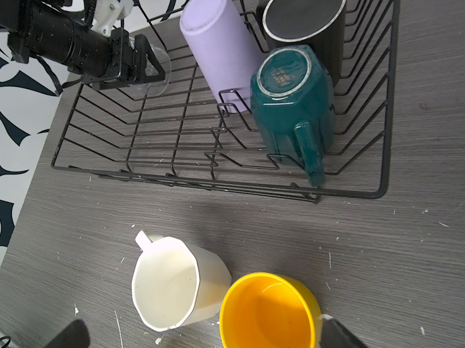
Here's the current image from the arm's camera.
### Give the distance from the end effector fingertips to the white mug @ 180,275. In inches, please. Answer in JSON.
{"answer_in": 9.4}

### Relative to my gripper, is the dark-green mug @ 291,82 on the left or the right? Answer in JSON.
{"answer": "right"}

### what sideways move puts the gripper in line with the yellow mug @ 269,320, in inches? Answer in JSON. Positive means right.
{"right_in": 2.8}

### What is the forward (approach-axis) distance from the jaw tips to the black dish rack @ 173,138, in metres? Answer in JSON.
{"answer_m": 0.379}

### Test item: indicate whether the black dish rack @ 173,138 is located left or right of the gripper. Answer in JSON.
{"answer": "left"}

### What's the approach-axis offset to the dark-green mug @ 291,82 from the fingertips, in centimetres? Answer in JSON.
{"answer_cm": 16.6}

